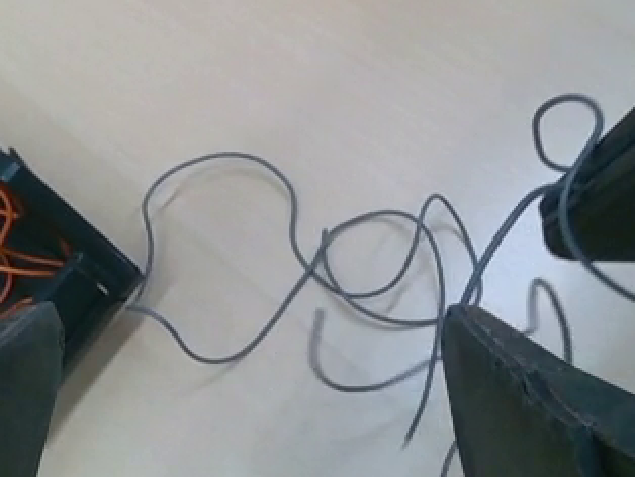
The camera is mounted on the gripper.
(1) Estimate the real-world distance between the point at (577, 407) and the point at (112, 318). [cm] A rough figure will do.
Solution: About 24 cm.
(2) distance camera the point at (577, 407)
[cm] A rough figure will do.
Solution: That's 9 cm.
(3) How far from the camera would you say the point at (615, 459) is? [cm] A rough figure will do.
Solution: Depth: 8 cm.
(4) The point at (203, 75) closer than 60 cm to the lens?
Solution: Yes
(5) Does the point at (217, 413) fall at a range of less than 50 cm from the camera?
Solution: Yes
